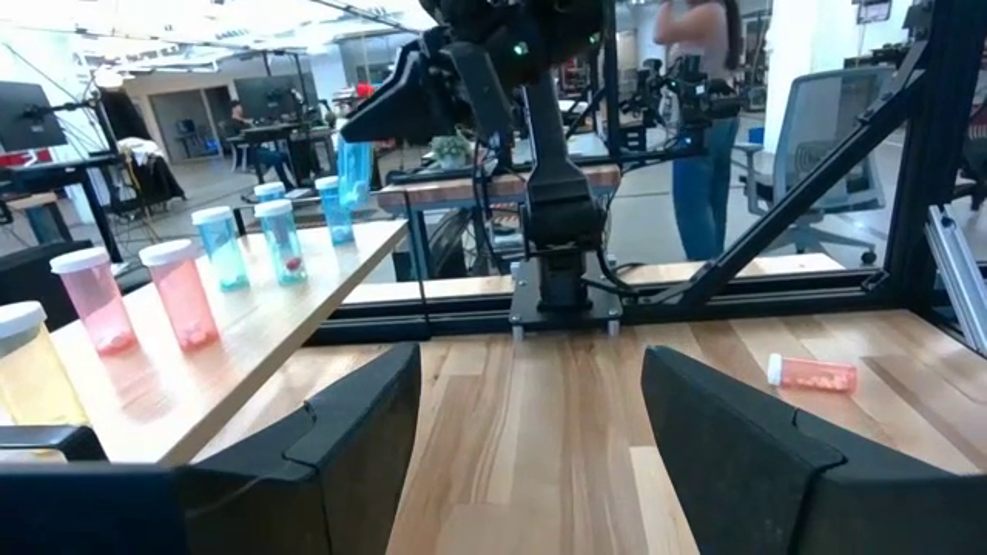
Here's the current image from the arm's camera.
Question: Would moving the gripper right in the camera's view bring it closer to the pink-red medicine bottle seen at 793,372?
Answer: Yes

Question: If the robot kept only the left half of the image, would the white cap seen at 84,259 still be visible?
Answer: Yes

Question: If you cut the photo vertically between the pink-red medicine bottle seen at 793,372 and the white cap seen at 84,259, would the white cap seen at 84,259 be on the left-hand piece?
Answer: Yes

